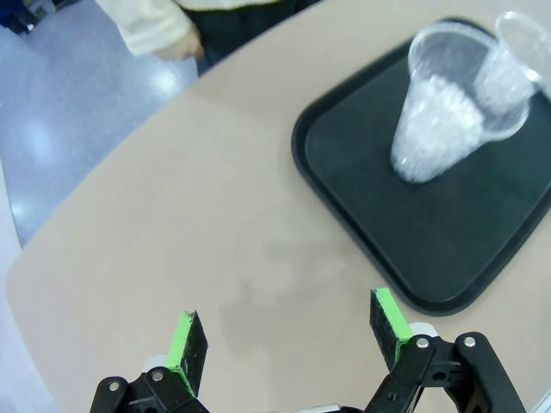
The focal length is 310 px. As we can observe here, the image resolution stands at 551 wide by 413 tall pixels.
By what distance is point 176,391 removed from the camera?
0.273 ft

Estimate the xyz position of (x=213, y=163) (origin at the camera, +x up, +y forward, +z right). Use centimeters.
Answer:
(6.8, 34.3, -8.0)

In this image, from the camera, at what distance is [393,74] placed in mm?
333

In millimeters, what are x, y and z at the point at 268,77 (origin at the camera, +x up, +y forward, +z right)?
(180, 350, -19)

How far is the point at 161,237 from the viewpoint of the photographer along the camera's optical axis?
0.337 meters

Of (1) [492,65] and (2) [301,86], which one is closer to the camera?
(1) [492,65]

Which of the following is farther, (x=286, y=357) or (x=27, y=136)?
(x=27, y=136)

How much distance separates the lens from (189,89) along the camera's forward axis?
35.6cm

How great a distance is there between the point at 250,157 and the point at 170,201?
10.5 cm

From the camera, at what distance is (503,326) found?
27.6 cm

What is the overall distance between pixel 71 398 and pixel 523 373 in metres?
0.591

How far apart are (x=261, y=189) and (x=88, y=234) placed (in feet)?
0.762

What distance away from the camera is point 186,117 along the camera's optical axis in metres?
0.352

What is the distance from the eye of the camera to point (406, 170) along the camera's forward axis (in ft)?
0.936

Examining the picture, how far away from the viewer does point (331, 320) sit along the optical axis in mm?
302

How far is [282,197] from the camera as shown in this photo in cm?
32.7

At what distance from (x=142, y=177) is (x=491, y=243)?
16.30 inches

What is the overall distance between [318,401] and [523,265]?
0.279m

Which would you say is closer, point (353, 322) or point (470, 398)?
point (470, 398)

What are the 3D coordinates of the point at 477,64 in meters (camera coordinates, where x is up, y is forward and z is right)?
(0.118, 0.175, 0.143)

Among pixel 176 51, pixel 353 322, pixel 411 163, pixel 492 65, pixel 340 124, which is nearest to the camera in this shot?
pixel 492 65

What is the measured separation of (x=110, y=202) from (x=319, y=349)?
300 mm

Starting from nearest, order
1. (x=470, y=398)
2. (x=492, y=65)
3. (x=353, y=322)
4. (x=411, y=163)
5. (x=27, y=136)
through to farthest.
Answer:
(x=470, y=398)
(x=492, y=65)
(x=411, y=163)
(x=353, y=322)
(x=27, y=136)
